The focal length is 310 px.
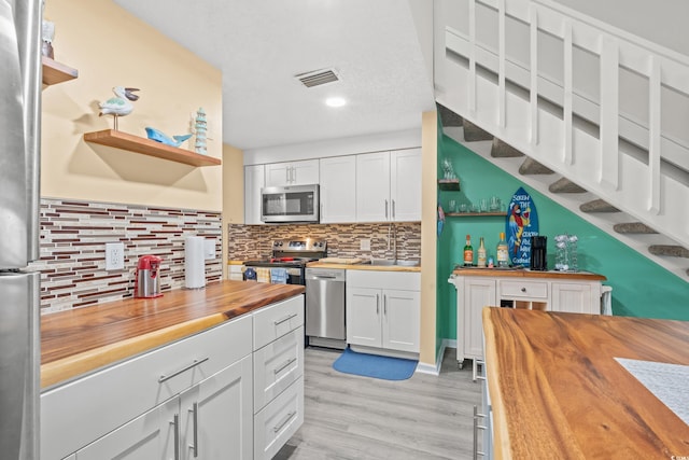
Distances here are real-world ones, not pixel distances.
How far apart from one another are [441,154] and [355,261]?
1435 millimetres

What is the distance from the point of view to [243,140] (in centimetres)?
354

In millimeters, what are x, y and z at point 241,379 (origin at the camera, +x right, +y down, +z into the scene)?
(-438, 637, 1322)

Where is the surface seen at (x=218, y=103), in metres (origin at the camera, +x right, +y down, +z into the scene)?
(-0.82, -0.82, 2.01)

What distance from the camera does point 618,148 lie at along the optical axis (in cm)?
209

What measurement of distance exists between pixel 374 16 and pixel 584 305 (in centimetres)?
256

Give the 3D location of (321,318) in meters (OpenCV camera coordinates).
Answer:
(-0.25, 0.94, 3.30)

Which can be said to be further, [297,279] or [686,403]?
[297,279]

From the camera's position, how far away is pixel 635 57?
1.89 m

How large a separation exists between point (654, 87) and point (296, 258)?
11.3ft

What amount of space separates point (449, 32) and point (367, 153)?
1312 millimetres

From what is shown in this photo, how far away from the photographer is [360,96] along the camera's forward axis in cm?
242

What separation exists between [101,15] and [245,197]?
2.63 m

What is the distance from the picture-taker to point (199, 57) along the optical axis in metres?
1.85

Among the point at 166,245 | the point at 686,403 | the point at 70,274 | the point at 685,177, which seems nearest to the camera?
the point at 686,403

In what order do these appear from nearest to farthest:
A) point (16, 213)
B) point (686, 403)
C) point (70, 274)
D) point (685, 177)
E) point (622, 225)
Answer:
point (16, 213) < point (686, 403) < point (70, 274) < point (685, 177) < point (622, 225)

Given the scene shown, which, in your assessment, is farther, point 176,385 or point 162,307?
point 162,307

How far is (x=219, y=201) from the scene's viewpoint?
204 cm

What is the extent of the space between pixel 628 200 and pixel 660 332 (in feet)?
4.03

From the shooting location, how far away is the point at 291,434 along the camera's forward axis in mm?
1670

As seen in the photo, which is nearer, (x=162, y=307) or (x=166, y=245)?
(x=162, y=307)

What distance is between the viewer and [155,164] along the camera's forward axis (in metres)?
1.63

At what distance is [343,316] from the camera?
3.20m
